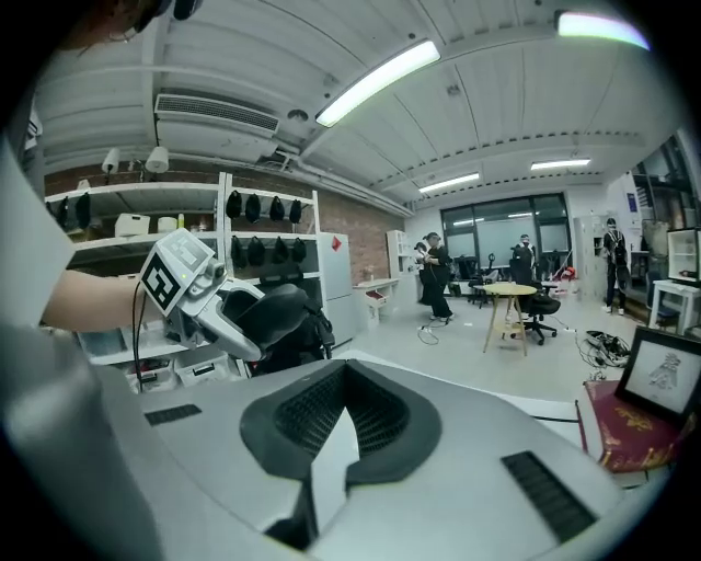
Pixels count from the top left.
1. At what distance from the camera does the case at (271, 312) appear, in m?
0.18 m
2. Is point (315, 359) farther from the camera than point (481, 275), or is it the other way around?
point (481, 275)
3. depth of point (246, 249)
In m, please.
1.33 m
4. Point (325, 156) is how far from the camera, in m?
2.35 m
